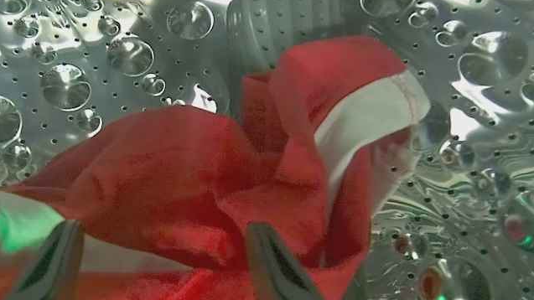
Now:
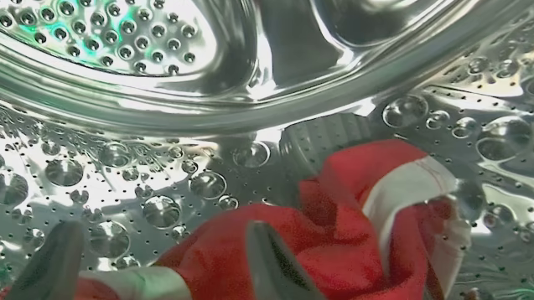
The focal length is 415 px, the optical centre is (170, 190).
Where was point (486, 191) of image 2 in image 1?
[453, 118]
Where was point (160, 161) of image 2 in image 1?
[69, 12]
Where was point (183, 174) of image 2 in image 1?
[99, 36]
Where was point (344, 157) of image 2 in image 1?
[305, 55]
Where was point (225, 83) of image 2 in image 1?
out of view
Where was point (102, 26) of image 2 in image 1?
out of view
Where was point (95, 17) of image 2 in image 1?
out of view
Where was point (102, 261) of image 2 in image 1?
out of view
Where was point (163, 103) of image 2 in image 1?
out of view
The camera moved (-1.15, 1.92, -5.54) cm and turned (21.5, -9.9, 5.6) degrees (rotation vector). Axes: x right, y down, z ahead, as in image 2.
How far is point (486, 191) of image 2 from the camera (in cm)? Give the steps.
In image 1: (453, 118)
Lens distortion: too large to triangulate
Estimated depth: about 21.4 cm
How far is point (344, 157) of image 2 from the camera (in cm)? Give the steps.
In image 1: (305, 55)
Lens distortion: small
Corrected for the turn = (305, 55) rotated by (-21.5, 9.9, -5.6) degrees = (373, 196)
Shift in y = 196 - 157 = 39 px
Pixels from centre = 196 - 190 = 6 px
Depth = (focal length * move down - pixels from centre * move ahead) / shift = (415 * 1.92 - 6 * (-5.54)) / 39 = (796.8 - (-33.24)) / 39 = 830.04 / 39 = 21.3 cm
